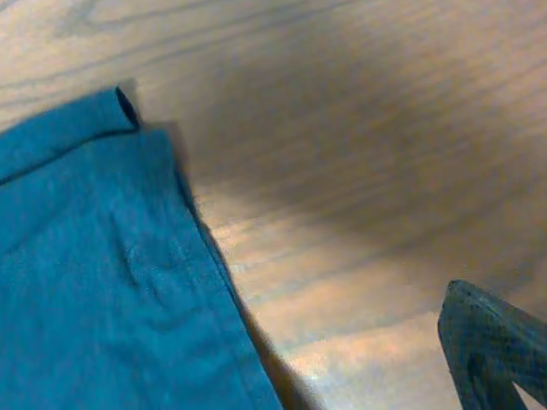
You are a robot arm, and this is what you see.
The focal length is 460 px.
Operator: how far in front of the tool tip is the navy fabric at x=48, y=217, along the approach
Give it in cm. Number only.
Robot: 15.2
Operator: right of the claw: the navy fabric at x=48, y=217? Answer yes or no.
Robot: No.
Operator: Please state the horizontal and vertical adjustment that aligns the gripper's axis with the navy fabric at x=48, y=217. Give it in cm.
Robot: left 9.3, down 7.3
